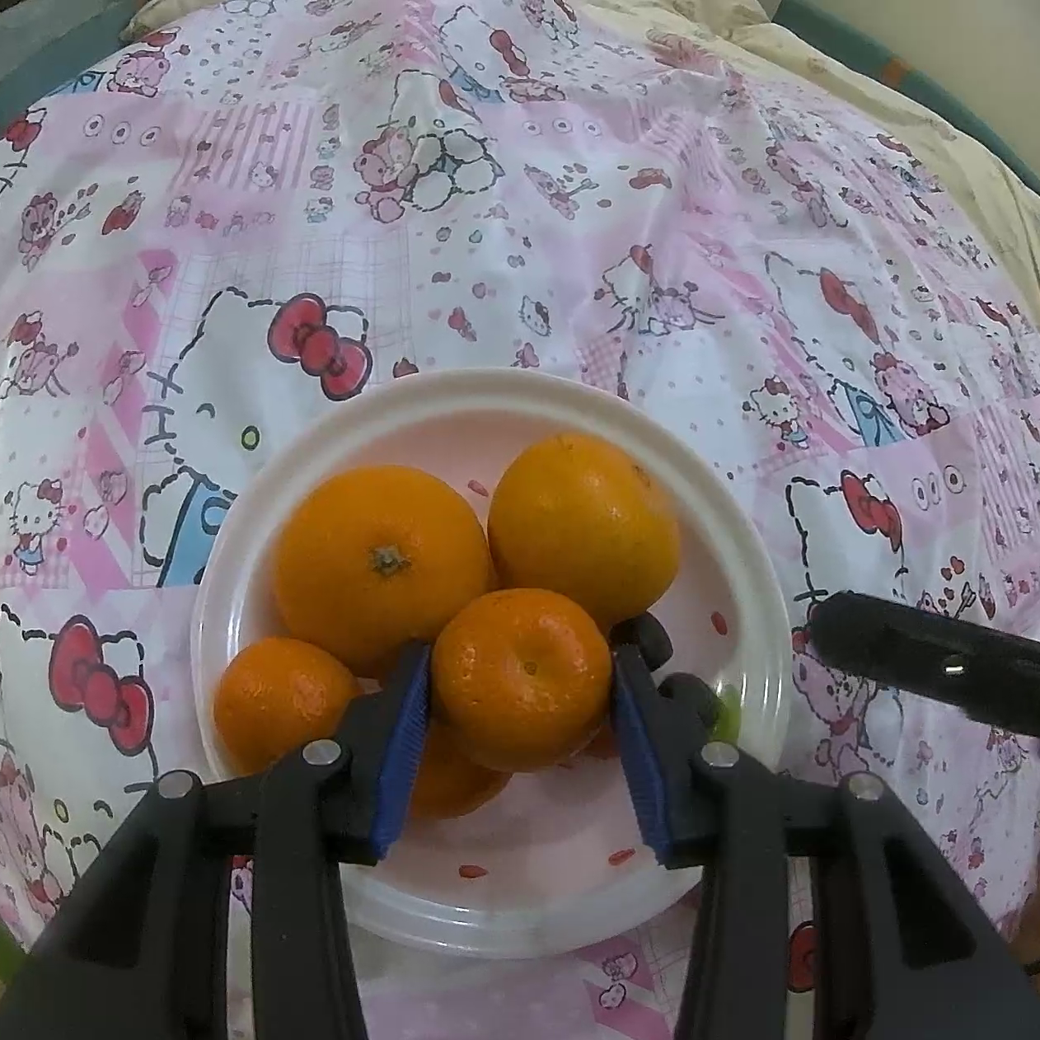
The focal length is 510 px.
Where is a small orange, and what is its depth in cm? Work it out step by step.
Location: (522, 676)
Opposite edges: (432, 686), (611, 674)
Size in the image = √((611 − 432)² + (686 − 674)²) = 179 px
Real size ≈ 3.9 cm
Depth = focal length × real size / size in the image = 510 × 3.9 / 179 = 11.1 cm
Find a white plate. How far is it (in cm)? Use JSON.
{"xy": [722, 528], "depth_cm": 18.2}
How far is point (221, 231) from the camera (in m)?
0.193
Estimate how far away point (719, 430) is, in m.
0.212
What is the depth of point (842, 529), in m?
0.193
